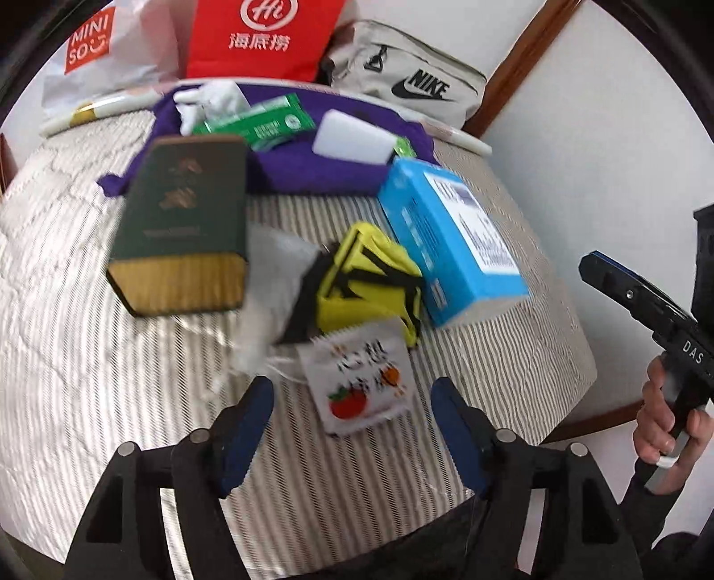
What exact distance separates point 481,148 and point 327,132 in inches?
17.36

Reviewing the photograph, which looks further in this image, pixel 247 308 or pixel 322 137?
pixel 322 137

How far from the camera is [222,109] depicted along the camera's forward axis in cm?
20.3

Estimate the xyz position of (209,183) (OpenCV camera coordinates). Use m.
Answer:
(-0.081, -0.072, 0.129)

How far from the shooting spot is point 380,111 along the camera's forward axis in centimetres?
34.7

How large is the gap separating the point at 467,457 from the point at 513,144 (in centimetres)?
78.4

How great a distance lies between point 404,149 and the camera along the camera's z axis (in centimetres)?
31.1

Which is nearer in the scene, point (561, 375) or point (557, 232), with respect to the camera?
point (561, 375)

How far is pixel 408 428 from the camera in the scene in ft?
0.578

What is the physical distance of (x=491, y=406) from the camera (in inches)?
8.33

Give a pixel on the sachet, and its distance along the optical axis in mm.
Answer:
(359, 379), 158 mm

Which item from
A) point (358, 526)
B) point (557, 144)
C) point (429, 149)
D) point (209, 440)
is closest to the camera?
point (209, 440)

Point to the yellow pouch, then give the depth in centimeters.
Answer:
(366,286), 18.7 centimeters

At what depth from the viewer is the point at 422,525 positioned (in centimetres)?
14.6

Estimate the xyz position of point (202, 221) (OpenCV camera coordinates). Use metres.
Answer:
(-0.075, -0.044, 0.117)

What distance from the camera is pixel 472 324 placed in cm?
24.1

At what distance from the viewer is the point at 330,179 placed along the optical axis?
23.0 centimetres

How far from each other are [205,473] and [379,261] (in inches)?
7.41

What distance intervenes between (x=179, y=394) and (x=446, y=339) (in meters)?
0.204
